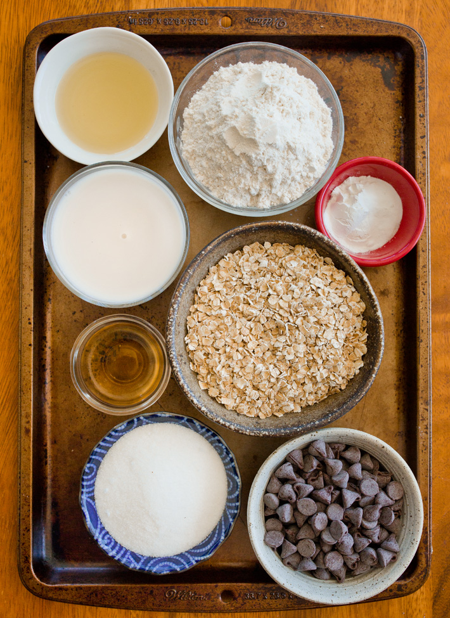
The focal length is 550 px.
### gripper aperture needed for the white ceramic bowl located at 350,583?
Probably around 10.2 cm.

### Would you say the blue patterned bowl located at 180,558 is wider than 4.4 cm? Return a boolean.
True

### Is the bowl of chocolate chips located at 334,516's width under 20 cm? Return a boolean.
True

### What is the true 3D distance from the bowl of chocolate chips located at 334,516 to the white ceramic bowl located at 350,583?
~4.3 cm

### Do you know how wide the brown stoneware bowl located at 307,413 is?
Around 12.6 cm, I'd say.

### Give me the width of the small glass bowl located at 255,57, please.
Roughly 10.5 cm.

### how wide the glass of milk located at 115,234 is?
Something like 8.7 cm.

